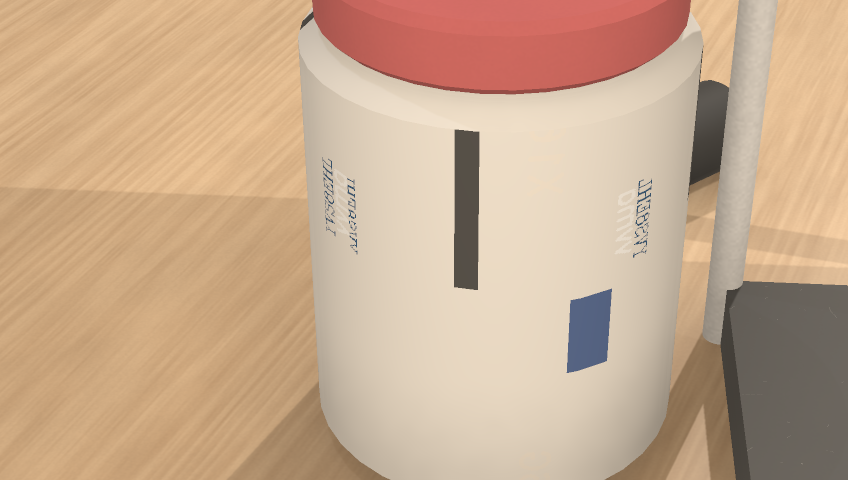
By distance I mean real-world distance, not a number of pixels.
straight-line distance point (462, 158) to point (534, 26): 0.029 m
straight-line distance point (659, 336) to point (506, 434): 0.040 m
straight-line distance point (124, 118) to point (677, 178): 0.234 m
